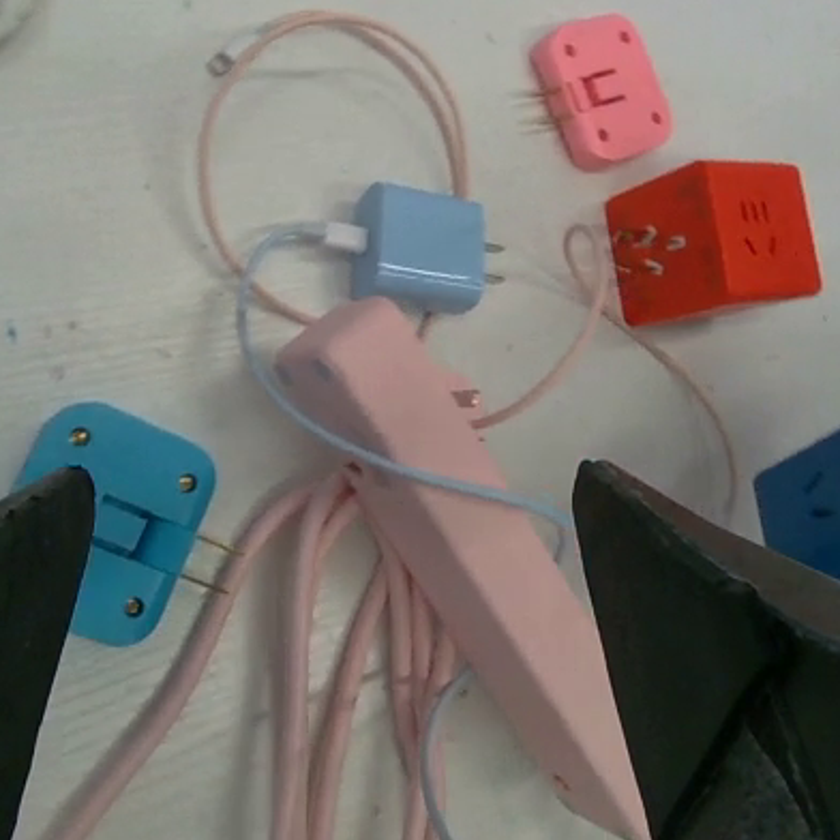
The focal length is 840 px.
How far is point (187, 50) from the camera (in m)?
0.299
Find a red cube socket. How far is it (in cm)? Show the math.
Location: (712, 236)
Endpoints: (613, 256), (809, 218)
Span in pixels = √((809 - 613)² + (256 - 218)²) = 200 px
True span ≈ 8.1 cm
Depth = focal length × true span / span in pixels = 840 × 8.1 / 200 = 34.0 cm
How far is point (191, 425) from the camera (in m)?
0.279
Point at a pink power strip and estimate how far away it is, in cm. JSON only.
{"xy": [466, 547], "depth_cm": 24.3}
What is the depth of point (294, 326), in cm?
30.2
